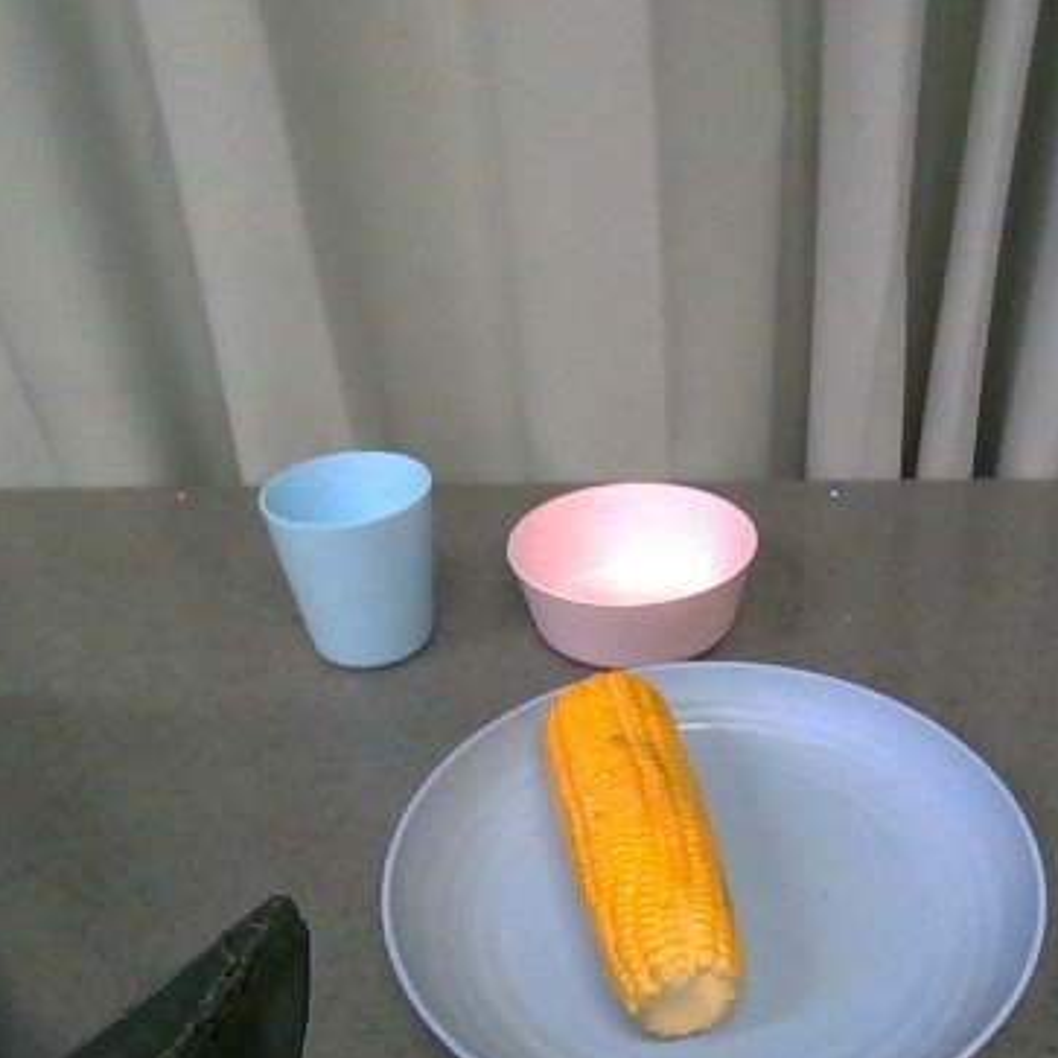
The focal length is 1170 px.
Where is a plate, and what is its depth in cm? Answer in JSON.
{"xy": [884, 870], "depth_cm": 41.9}
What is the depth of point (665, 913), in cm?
34.7
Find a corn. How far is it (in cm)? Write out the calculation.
Pixel: (639, 837)
Edges: (574, 876), (713, 832)
Span in pixels = √((713 − 574)² + (876 − 832)²) = 146 px
Real span ≈ 4.7 cm
Depth = focal length × real span / span in pixels = 1170 × 4.7 / 146 = 37.7 cm
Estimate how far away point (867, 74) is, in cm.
56.7
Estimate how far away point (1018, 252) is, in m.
0.638
